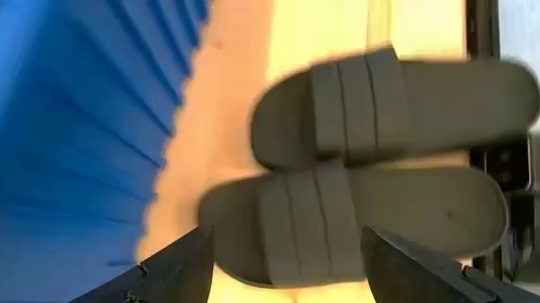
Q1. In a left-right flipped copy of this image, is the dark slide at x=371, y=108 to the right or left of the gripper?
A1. left

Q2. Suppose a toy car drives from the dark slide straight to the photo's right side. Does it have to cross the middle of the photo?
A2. no

